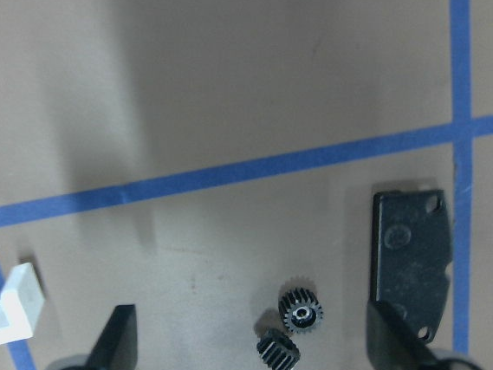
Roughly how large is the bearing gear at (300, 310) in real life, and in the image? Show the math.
Real size ≈ 2.3 cm
Opposite edges: (289, 291), (311, 330)
Size in pixels = √((311 − 289)² + (330 − 291)²) = 45 px
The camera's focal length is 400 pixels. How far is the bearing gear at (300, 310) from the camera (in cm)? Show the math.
Depth = focal length × real size / size in pixels = 400 × 2.3 / 45 = 20.4 cm
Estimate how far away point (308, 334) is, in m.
0.225
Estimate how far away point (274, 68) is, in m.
0.185
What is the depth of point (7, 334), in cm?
17.6
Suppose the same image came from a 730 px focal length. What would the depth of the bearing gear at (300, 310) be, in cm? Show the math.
Depth = focal length × real size / size in pixels = 730 × 2.3 / 45 = 37.3 cm
